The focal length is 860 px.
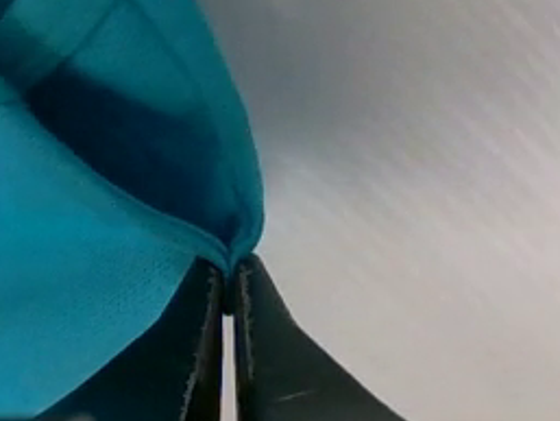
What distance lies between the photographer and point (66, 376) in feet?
0.646

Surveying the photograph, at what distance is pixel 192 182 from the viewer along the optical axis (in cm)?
16.9

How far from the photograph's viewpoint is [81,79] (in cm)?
16.1

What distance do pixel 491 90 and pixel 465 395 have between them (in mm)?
80

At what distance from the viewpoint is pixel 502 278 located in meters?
0.177

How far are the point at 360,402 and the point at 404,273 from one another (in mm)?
100

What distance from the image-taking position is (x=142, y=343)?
0.101 meters

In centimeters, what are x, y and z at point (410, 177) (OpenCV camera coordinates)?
(2.6, -0.7, 16.8)

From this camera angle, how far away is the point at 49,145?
0.167 metres

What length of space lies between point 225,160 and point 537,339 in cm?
7.7

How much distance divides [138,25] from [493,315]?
0.313ft

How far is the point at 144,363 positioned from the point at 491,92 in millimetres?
88

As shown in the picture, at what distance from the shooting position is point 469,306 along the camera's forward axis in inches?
7.24

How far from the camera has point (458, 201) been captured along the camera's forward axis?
0.169 metres

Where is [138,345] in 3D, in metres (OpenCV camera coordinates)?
(-0.017, 0.016, 0.100)

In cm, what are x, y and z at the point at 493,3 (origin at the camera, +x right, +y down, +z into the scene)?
(3.6, -3.5, 14.3)

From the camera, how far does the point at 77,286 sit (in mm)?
184
